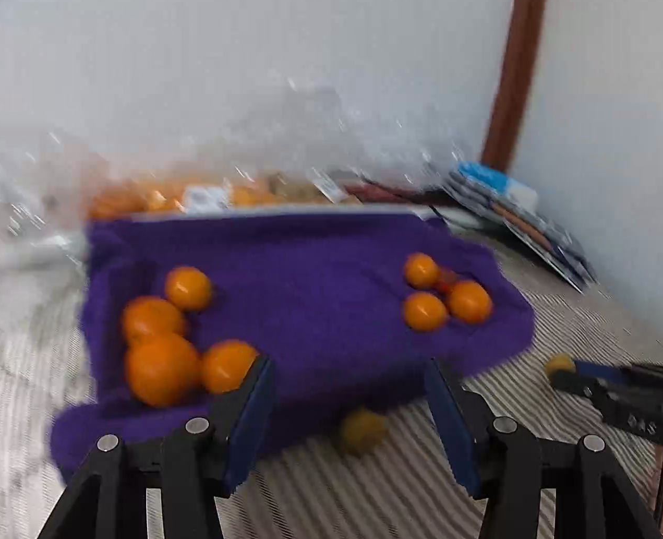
**Question:** How far off is point (255, 167) from point (113, 339)? Give it in cm.
**Answer:** 30.4 cm

**Question:** Distance of point (376, 34) from the lens? Give it in cm.
**Answer:** 42.5 cm

**Question:** How far from the camera would you say point (246, 494) is? Give it in cm.
**Answer:** 13.2 cm

**Question:** Would point (113, 339) be more than 30 cm from the camera in this shot? Answer yes or no.
**Answer:** No

**Question:** Could you tell me how far apart point (246, 494) and point (376, 34) really are? Give it in cm.
**Answer:** 59.5 cm

**Question:** What is the true 3D distance from point (119, 195) to point (118, 67)? Give it in cm.
**Answer:** 17.3 cm

